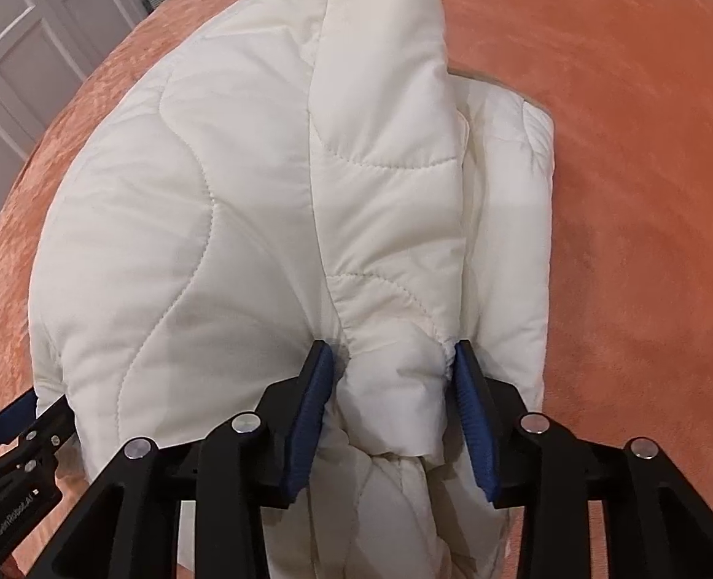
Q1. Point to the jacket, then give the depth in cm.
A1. (220,201), 12 cm

